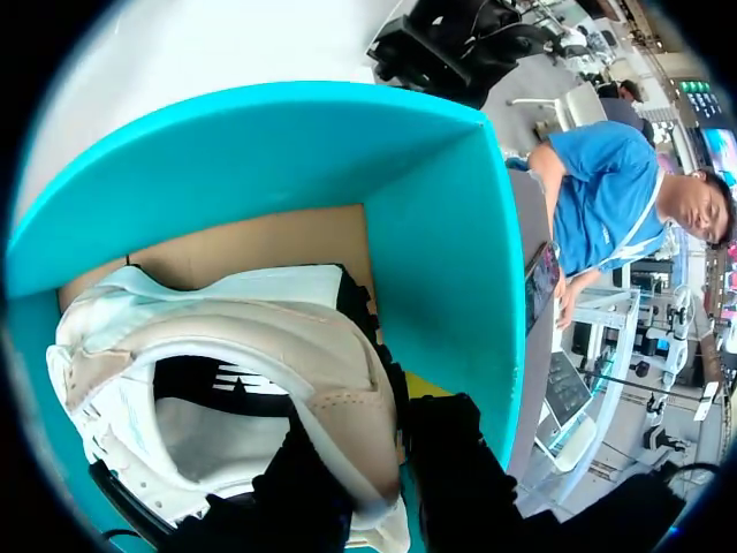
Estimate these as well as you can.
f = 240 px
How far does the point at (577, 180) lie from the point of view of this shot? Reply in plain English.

Measured from the camera, the point at (577, 180) is 17.2 inches away.

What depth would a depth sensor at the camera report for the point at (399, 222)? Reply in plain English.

The camera sees the point at (399, 222) at a depth of 5.6 inches.

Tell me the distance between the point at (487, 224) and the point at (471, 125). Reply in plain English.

A straight line from the point at (487, 224) to the point at (471, 125) would be 1.5 inches long.

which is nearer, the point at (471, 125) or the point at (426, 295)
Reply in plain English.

In the depth comparison of the point at (471, 125) and the point at (426, 295), the closer one is the point at (471, 125).

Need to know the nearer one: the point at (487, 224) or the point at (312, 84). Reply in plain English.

Comparing the point at (487, 224) with the point at (312, 84), the nearer to the camera is the point at (312, 84).

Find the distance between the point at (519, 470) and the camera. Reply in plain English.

The camera is separated from the point at (519, 470) by 15.2 inches.

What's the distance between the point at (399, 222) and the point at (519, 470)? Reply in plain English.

The distance separating the point at (399, 222) and the point at (519, 470) is roughly 24.8 inches.

